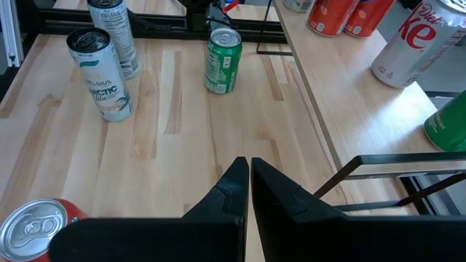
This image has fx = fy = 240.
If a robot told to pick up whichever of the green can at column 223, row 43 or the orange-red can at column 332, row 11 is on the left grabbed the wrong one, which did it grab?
The orange-red can.
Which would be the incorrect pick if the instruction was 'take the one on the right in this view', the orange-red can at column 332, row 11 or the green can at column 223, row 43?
The green can.
